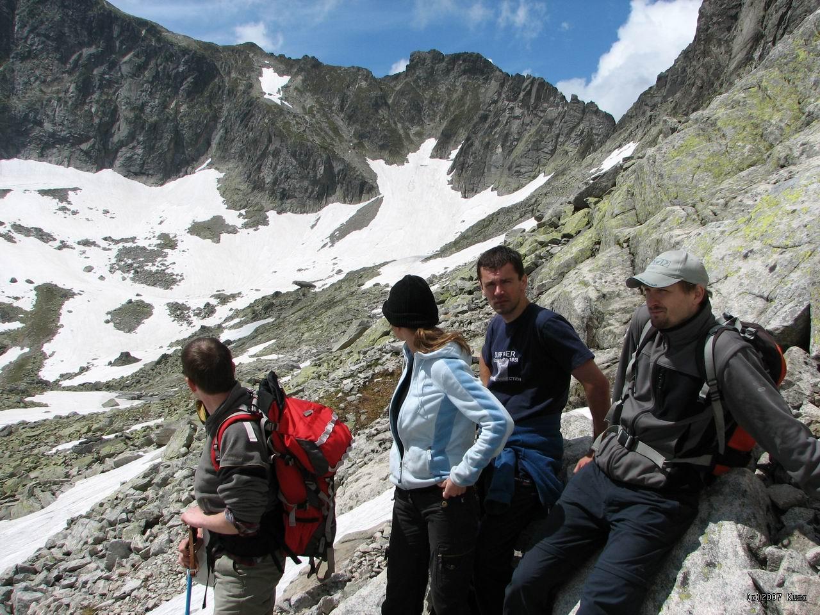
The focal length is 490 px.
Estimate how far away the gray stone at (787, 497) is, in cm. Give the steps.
Opposite edges: (769, 497), (807, 497)
Physical size ~ 28.5 cm
Size in pixels = 807 - 769 = 38 px
Distance from the camera = focal length * physical size / size in pixels = 490 * 28.5 / 38 = 367.5 cm
